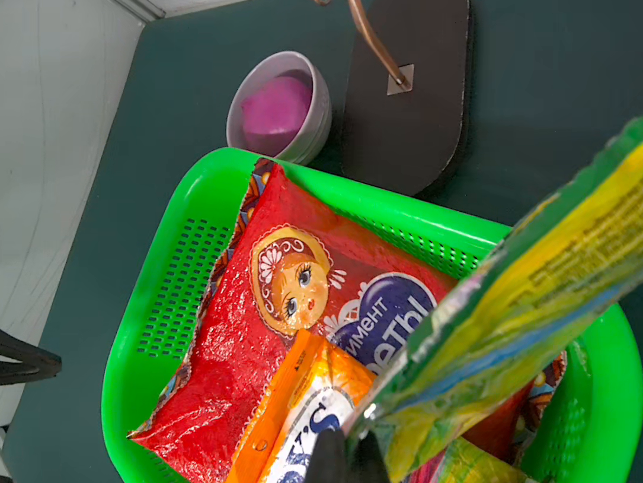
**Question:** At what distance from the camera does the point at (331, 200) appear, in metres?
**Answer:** about 0.280 m

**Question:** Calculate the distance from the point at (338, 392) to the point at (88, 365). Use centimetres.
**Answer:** about 50.2 cm

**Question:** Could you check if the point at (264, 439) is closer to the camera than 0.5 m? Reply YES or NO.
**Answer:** YES

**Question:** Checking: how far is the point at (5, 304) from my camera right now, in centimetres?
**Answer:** about 68.2 cm

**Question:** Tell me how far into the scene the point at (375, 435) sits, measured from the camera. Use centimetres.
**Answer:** about 9.1 cm

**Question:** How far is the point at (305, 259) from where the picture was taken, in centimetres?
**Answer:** about 26.7 cm

